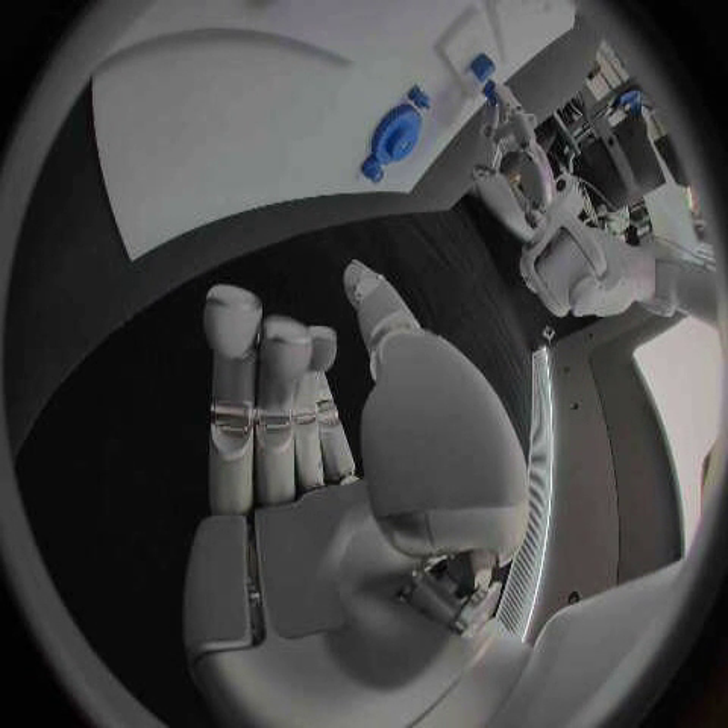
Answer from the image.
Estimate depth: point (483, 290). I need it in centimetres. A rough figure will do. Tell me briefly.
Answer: About 143 cm from the camera.
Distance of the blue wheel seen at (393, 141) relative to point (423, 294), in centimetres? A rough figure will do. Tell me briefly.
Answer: Looks like 94 cm.
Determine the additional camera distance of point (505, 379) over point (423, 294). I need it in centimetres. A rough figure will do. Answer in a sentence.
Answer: My estimate is 41 cm.
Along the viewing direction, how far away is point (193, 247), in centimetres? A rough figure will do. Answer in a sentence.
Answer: Its depth is about 14 cm.
